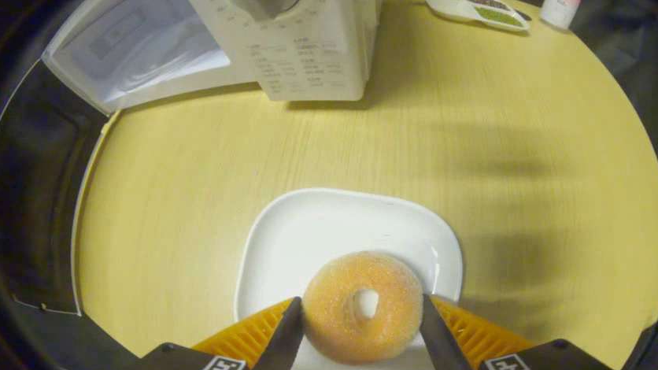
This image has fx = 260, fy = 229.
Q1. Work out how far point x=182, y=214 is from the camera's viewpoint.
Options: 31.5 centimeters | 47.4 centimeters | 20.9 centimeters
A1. 20.9 centimeters

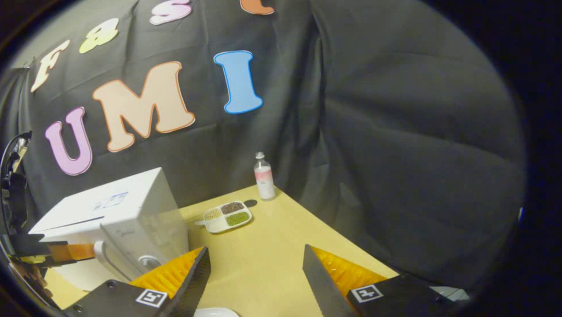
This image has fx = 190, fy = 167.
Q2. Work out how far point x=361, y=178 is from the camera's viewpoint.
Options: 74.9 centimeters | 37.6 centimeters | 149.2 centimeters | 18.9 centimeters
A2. 74.9 centimeters

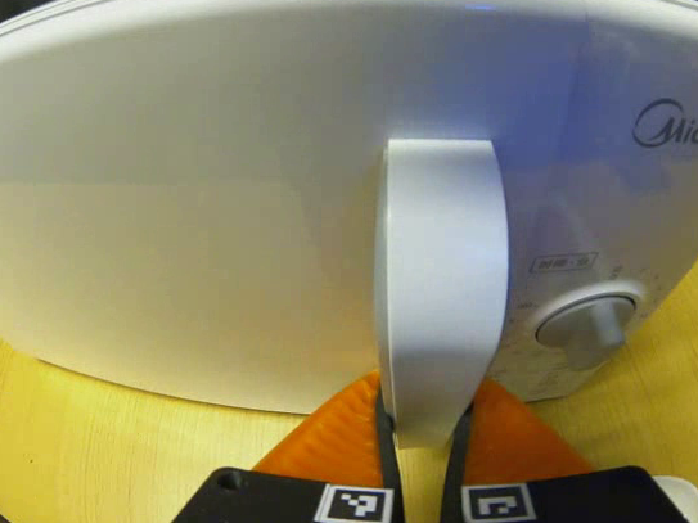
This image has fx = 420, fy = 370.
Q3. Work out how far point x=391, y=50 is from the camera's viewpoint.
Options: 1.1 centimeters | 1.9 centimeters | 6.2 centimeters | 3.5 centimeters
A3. 6.2 centimeters

